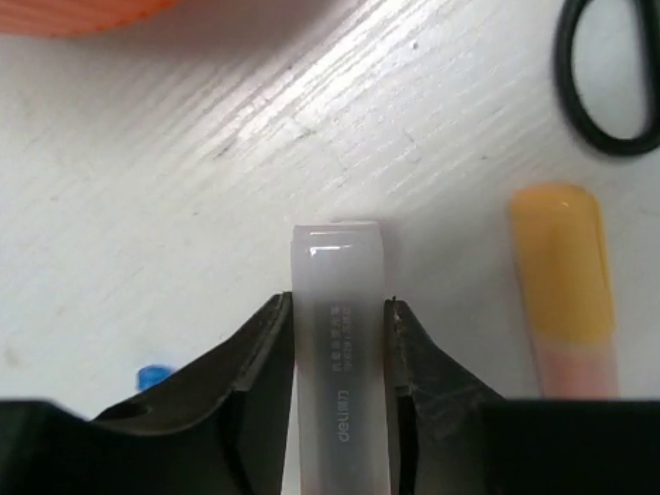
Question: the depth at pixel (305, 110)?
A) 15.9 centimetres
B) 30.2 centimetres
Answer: A

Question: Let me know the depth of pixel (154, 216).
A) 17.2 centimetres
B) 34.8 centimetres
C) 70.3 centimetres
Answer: A

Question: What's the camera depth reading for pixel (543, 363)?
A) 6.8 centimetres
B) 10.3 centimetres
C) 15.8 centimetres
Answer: C

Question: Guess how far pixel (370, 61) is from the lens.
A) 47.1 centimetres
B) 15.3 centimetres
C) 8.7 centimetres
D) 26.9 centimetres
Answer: B

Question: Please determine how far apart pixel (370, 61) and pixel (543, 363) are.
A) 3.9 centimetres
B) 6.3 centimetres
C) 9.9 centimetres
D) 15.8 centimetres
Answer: C

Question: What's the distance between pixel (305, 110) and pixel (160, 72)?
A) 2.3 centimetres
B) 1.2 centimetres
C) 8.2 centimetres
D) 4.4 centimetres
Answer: D

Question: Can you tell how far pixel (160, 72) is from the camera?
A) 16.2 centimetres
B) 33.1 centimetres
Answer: A

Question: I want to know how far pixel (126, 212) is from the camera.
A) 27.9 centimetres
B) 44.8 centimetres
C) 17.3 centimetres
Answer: C

